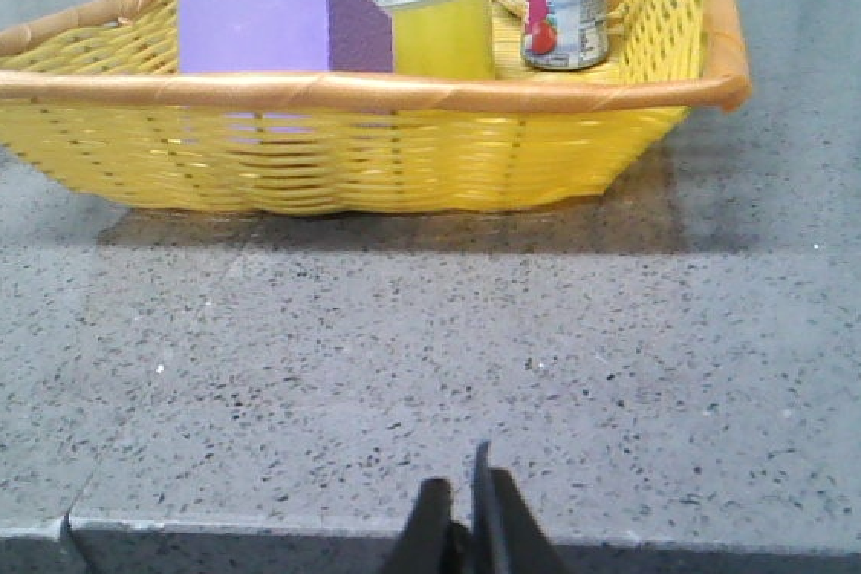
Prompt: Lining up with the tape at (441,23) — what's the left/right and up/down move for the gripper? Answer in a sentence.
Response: For the TCP to aim directly at the tape at (441,23), the required in-plane correction is 1.1 cm to the left and 7.9 cm up.

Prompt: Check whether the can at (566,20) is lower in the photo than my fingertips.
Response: No.

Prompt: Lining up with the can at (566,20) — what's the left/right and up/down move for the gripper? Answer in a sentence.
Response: For the TCP to aim directly at the can at (566,20), the required in-plane correction is 5.3 cm to the right and 8.2 cm up.

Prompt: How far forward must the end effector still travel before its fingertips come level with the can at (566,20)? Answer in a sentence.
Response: The forward offset of the can at (566,20) from the gripper's fingertips along the tool axis is 32.7 cm.

